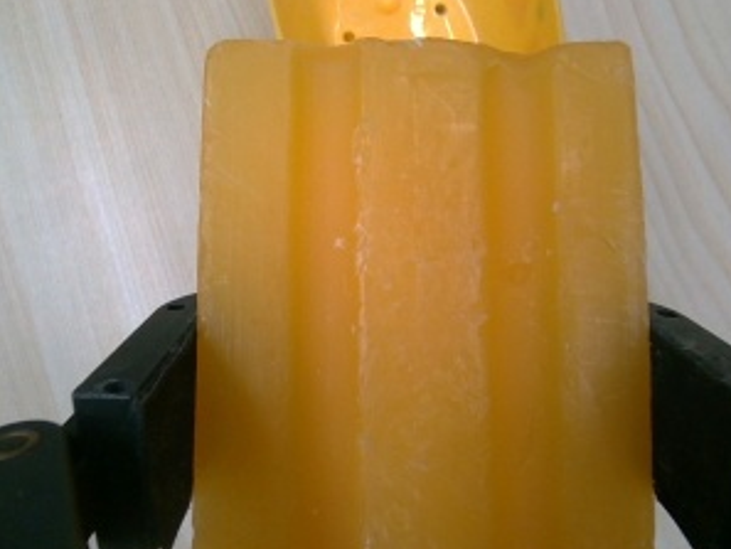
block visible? Yep.
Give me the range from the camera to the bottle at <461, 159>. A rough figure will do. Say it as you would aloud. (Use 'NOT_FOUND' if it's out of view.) NOT_FOUND
